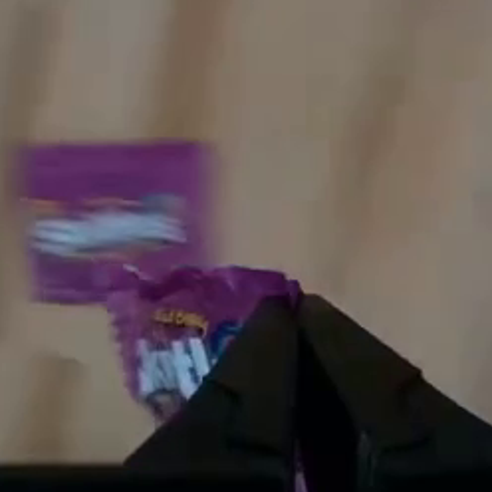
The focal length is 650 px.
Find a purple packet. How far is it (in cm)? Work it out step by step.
Position in the image: (114, 195)
Edge pixels: (28, 223), (207, 223)
Span in the image = 207 - 28 = 179 px
Physical span ≈ 8.0 cm
Distance from the camera = focal length * physical span / span in the image = 650 * 8.0 / 179 = 29.1 cm
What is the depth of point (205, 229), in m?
0.285
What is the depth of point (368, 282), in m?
0.288
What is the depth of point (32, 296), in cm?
29.5
